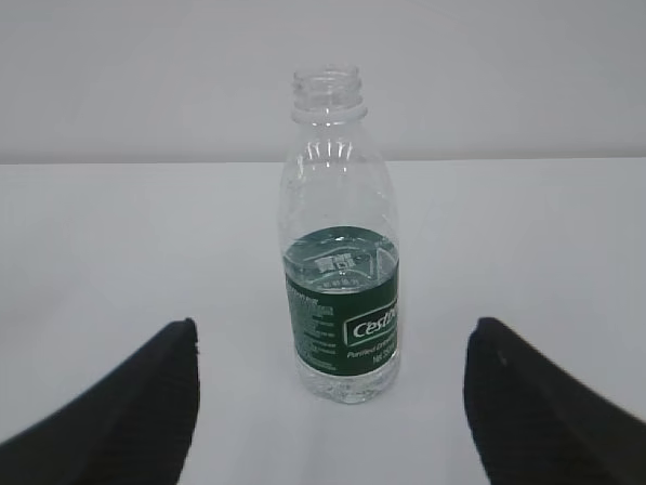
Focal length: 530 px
what's the real distance point (347, 18) to point (318, 239)
1: 0.471 m
2: 0.283 m
Answer: 2
Length of the straight line joining point (53, 482) and point (378, 153)?
1: 0.249 m
2: 0.129 m
3: 0.482 m
Answer: 3
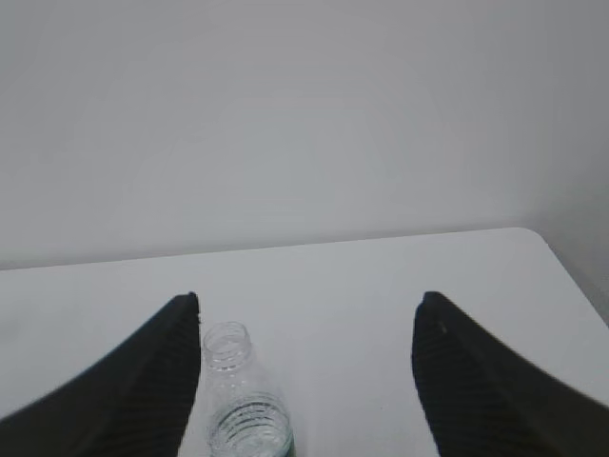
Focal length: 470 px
what's the real distance the bottle near (243, 400) to point (304, 307)
1: 0.155 m
2: 0.248 m
3: 0.097 m
4: 0.398 m
Answer: 2
Length of the straight line joining point (168, 61) and point (402, 348)?
1: 0.826 m
2: 0.393 m
Answer: 2
